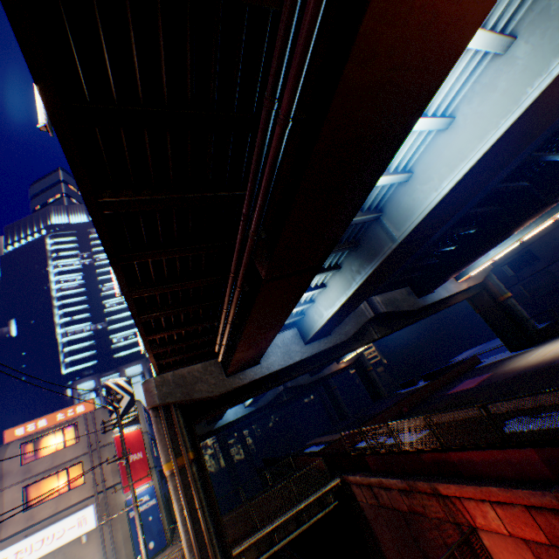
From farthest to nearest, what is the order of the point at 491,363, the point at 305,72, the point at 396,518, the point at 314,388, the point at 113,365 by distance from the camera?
the point at 314,388
the point at 113,365
the point at 491,363
the point at 396,518
the point at 305,72

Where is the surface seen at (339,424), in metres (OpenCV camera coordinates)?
(8.43, 20.49, 39.38)

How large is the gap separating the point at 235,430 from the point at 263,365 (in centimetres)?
7248

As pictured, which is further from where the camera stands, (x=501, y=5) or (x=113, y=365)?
(x=113, y=365)

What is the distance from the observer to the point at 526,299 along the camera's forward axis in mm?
34406

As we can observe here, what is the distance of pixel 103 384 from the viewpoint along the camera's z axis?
4869cm

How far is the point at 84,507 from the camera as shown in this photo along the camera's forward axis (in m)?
20.6

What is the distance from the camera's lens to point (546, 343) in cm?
2341

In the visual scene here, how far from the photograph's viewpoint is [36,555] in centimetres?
1848

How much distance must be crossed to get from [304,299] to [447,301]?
695 inches

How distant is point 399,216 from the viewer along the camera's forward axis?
381 inches

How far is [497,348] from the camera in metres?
37.0

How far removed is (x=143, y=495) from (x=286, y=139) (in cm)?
2885

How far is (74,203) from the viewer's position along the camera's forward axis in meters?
76.4

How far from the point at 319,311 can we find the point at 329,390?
50913 millimetres

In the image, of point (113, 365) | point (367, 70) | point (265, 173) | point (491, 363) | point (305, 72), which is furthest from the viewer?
point (113, 365)

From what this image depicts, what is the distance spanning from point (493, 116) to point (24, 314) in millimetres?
69425

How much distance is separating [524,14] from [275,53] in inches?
232

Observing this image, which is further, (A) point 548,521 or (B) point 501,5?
(A) point 548,521

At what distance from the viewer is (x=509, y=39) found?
19.6ft

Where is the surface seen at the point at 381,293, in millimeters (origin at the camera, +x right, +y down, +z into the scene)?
(8248, 1097, 22656)

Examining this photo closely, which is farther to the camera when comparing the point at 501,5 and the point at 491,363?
the point at 491,363

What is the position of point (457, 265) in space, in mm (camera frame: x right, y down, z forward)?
(12460, -1010, 19594)
